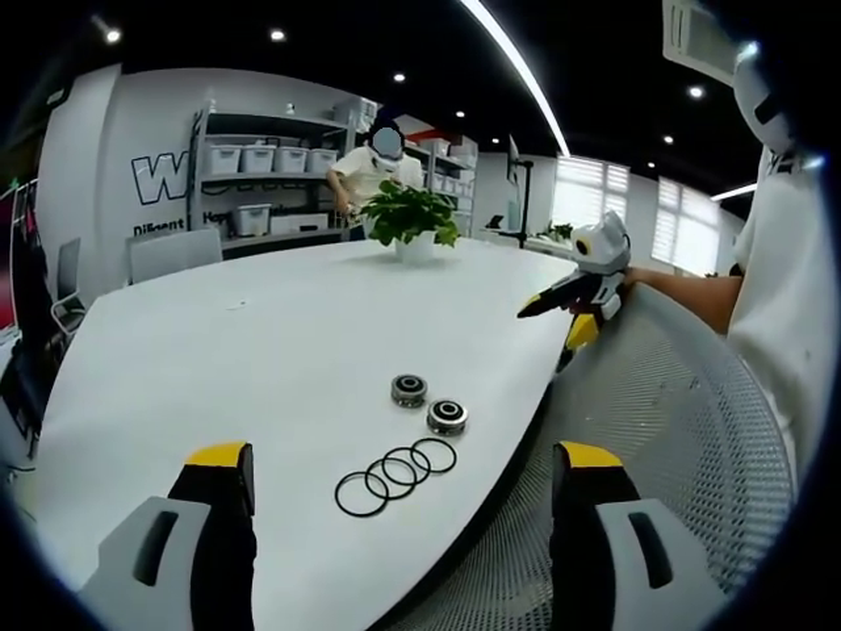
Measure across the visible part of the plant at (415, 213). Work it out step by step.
True size: about 32.1 cm
Endpoints: (361, 212), (451, 214)
Size in pixels = sqrt((451 - 361)^2 + (214 - 212)^2) = 90 px
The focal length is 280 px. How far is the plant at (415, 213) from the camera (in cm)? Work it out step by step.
Depth = focal length * true size / size in pixels = 280 * 32.1 / 90 = 99.9 cm
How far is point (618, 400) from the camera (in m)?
0.20
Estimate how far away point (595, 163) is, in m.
4.01
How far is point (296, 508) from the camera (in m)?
0.17
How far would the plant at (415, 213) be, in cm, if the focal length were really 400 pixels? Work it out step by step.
Depth = focal length * true size / size in pixels = 400 * 32.1 / 90 = 142.7 cm
